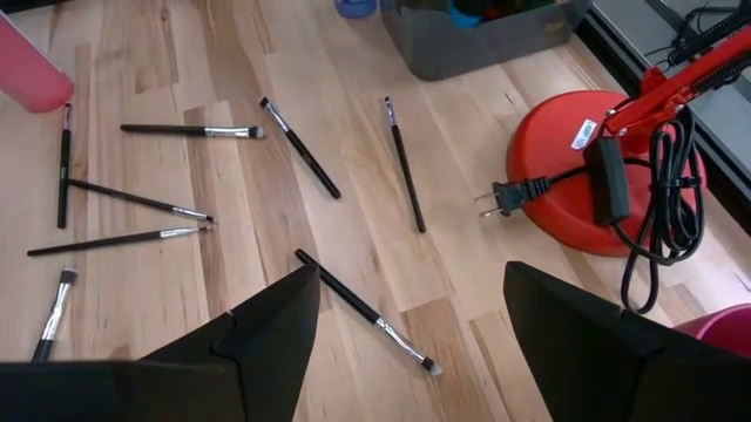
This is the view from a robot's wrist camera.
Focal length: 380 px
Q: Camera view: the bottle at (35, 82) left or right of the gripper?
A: left
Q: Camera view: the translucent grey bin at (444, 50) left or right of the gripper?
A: right
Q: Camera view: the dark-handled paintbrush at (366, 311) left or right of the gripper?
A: left
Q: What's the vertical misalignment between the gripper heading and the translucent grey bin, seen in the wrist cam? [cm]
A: up: 7.1 centimeters
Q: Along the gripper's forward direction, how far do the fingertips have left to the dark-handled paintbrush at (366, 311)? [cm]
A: 13.2 centimeters
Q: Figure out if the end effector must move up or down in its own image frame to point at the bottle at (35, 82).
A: up
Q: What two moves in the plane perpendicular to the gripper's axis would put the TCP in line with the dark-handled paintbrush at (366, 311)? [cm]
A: left: 2.3 centimeters; down: 10.6 centimeters
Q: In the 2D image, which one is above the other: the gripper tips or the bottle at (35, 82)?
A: the bottle at (35, 82)
